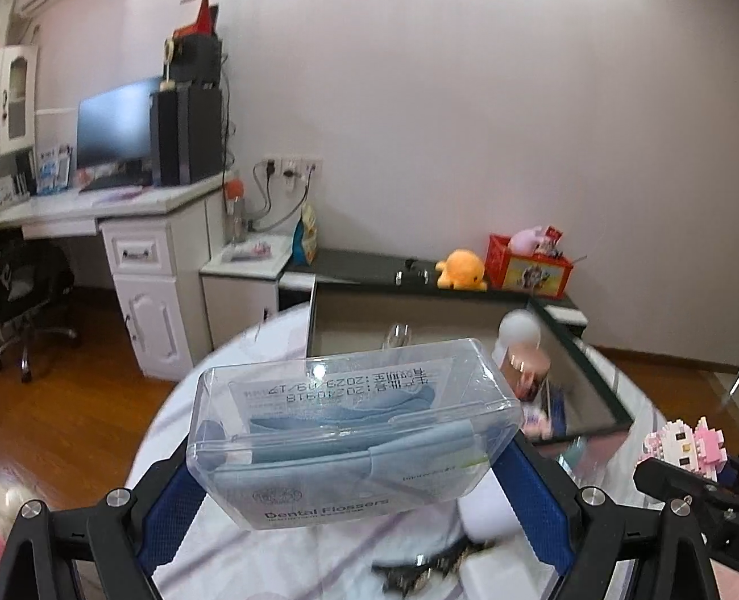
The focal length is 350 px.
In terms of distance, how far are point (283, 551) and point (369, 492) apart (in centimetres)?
14.3

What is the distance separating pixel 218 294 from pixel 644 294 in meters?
2.088

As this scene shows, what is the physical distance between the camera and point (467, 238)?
1453 mm

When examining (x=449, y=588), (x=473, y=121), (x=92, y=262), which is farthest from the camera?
(x=92, y=262)

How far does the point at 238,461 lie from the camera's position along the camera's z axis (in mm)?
73

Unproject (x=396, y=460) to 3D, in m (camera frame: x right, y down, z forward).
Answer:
(0.007, 0.040, 0.080)

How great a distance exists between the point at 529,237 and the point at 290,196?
98.0 centimetres

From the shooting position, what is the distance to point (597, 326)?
1.609m

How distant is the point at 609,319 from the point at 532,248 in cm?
79.1

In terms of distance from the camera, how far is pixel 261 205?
141.1 cm

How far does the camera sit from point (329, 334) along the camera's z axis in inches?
15.36

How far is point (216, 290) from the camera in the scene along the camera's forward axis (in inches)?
46.91

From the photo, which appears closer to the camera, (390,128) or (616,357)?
(390,128)

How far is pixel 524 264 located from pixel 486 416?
1.319 metres

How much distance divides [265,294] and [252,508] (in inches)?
45.59

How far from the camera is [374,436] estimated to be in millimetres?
80

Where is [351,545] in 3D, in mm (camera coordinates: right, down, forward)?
(-10, 157, 185)

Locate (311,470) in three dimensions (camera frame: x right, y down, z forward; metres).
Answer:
(-0.014, 0.040, 0.076)

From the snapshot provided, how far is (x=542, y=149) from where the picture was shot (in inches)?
49.19

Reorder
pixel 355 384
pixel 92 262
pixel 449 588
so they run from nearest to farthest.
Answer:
pixel 355 384, pixel 449 588, pixel 92 262

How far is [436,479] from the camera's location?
9.3cm

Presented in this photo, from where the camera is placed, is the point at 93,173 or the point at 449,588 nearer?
the point at 449,588

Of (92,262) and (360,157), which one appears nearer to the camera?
(360,157)
